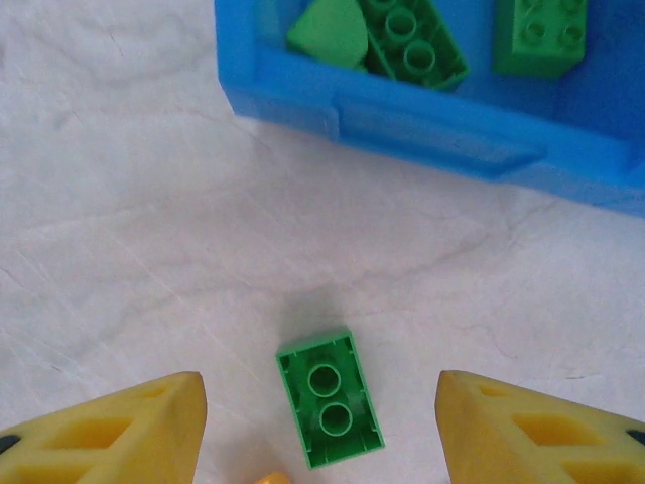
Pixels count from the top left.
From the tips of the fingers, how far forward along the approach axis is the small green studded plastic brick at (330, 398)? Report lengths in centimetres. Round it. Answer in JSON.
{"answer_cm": 5}
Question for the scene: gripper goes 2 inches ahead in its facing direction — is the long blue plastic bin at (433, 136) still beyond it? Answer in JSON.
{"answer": true}
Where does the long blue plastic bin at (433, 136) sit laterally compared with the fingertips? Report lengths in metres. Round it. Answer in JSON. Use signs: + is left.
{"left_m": -0.04}
